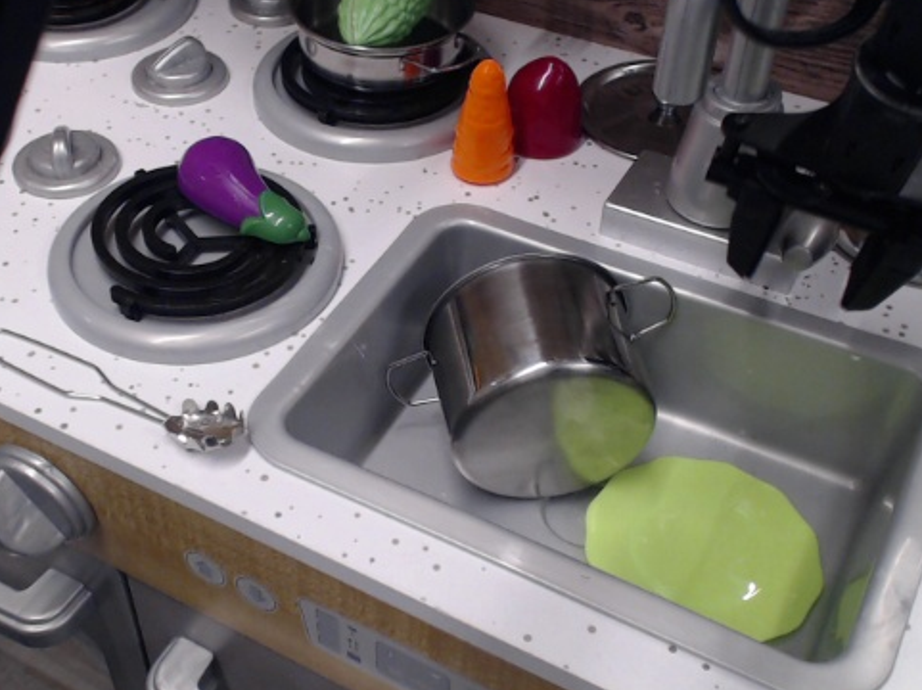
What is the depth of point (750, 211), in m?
0.45
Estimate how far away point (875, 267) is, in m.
0.45
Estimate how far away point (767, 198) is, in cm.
43.7
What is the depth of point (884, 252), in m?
0.44
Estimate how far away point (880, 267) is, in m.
0.44
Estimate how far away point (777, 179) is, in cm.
43.5
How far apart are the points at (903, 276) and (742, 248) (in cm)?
6.0
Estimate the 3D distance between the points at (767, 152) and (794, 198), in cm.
2.2
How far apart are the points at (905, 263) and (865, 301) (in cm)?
2.9
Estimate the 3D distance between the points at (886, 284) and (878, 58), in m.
0.10
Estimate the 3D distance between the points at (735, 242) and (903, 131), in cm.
8.3
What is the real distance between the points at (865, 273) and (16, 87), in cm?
39.5
